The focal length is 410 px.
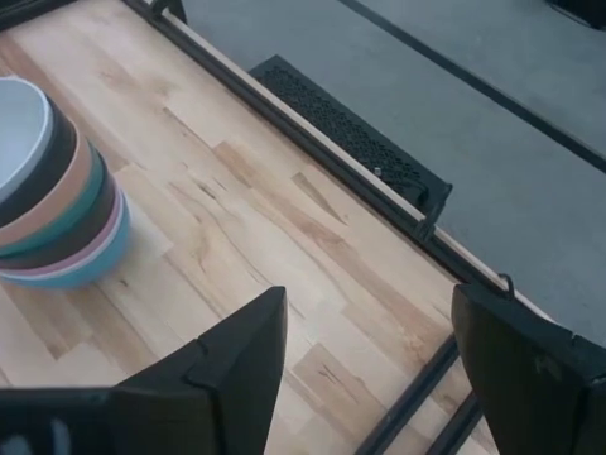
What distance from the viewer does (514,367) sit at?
7.4 cm

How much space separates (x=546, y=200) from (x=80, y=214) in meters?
1.722

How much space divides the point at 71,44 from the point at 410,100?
1515mm

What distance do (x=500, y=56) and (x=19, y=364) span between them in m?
2.328

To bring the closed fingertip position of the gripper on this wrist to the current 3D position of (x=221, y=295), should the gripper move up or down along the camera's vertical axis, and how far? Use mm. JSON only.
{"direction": "down", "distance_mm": 62}

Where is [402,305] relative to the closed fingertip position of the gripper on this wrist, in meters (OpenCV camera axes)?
(0.105, 0.076, 0.389)

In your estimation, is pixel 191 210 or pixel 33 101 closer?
pixel 33 101

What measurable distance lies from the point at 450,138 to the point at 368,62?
59.2 centimetres

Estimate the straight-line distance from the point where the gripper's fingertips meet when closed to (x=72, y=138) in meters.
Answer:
0.362

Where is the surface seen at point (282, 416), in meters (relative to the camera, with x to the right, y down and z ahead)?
(-0.021, 0.201, 0.436)

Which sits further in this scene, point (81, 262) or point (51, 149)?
point (81, 262)

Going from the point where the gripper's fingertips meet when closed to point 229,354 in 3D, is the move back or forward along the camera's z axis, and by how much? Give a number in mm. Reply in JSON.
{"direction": "back", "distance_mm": 39}

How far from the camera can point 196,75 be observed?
68.1 centimetres

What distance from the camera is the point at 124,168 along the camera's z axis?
1.932 feet

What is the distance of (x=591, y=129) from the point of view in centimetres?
181.1

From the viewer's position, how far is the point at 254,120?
0.636 meters

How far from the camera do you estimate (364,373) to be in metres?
0.458

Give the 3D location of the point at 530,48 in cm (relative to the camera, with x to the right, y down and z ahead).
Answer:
(121.6, -95.3, 209.5)

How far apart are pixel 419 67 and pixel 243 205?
177.0 cm

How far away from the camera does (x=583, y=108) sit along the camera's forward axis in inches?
74.04

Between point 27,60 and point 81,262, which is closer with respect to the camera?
point 81,262

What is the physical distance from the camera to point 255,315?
0.087m

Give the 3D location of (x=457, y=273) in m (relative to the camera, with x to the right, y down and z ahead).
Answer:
(0.198, 0.059, 0.510)

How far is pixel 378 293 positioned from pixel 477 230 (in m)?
1.200

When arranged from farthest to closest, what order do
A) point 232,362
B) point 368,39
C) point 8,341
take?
point 368,39, point 8,341, point 232,362

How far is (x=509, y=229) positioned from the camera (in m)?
1.550

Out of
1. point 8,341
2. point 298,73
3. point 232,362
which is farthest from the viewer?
point 298,73
